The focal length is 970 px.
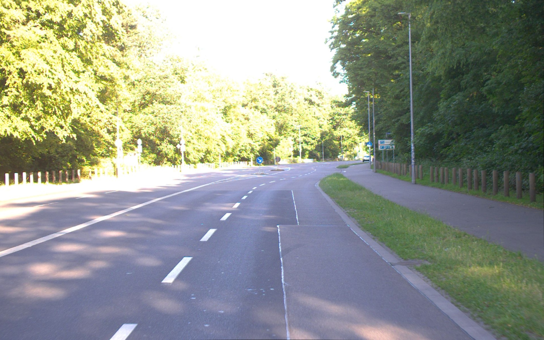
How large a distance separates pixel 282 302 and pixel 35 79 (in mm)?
39085

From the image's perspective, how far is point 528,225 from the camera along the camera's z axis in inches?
819

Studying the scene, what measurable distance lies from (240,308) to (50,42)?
44.0 metres

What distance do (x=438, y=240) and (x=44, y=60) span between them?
33.6m

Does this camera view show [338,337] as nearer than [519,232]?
Yes

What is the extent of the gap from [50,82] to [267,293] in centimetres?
3807

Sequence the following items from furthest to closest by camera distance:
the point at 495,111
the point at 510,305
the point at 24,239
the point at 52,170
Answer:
1. the point at 52,170
2. the point at 495,111
3. the point at 24,239
4. the point at 510,305

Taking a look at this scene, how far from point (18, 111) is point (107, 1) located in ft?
25.8

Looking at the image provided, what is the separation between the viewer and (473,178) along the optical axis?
42.8 meters

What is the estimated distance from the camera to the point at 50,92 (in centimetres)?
4979

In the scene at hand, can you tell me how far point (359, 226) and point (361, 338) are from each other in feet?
45.8

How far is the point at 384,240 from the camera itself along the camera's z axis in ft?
60.5

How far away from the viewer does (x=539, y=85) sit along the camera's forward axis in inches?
1171

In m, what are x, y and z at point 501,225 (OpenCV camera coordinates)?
(5.02, 1.27, 21.13)

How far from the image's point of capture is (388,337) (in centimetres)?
852

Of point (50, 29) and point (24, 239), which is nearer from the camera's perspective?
point (24, 239)

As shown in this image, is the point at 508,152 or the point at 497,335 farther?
the point at 508,152

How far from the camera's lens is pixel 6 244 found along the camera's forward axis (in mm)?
17307

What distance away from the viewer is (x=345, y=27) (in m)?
67.4

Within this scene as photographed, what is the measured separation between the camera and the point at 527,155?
3648cm

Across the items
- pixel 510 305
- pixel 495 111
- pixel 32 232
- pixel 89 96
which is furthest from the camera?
pixel 89 96

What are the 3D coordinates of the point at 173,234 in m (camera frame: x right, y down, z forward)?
(-1.97, 1.37, 19.79)

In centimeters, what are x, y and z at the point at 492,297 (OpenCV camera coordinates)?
(243, 142, 1062)
